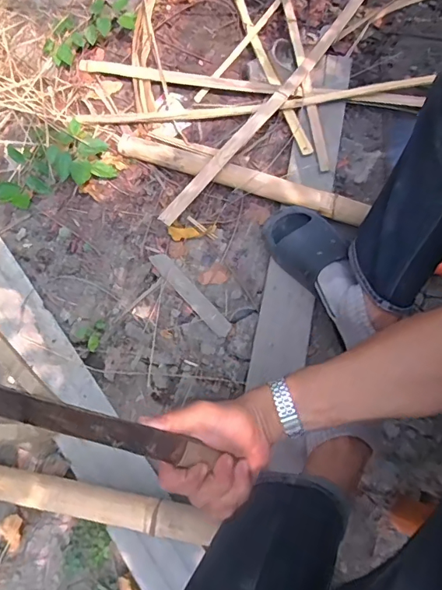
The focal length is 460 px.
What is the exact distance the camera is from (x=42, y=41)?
0.95m

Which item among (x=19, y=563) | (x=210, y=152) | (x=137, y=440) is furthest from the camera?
(x=210, y=152)

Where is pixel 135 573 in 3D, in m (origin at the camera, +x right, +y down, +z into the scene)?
(-0.137, 0.419, 0.810)

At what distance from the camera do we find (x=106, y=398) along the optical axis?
87.6 centimetres

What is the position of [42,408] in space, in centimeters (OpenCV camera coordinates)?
(-15.1, 9.1, 40.2)

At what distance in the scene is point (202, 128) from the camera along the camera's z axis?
96.8cm

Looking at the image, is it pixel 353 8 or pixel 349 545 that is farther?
pixel 353 8

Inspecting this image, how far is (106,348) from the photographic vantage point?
88.0cm

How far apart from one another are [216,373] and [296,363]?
147 mm

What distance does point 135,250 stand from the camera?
927 mm

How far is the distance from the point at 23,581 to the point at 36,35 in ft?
3.45

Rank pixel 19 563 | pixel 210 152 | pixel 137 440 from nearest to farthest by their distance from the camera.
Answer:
pixel 137 440
pixel 19 563
pixel 210 152

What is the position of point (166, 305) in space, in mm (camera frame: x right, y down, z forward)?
(-107, 14, 905)

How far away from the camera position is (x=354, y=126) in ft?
3.05

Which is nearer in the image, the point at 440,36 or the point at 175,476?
the point at 175,476

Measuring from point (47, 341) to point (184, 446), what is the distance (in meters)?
0.53

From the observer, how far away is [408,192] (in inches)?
25.17

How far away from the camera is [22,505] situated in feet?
2.62

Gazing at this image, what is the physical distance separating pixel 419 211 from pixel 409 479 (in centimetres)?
44.1

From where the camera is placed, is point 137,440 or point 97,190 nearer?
point 137,440

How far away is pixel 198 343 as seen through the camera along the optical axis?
89.5 centimetres

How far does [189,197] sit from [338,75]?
0.45 m

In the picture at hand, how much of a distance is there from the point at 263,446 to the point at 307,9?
950 millimetres
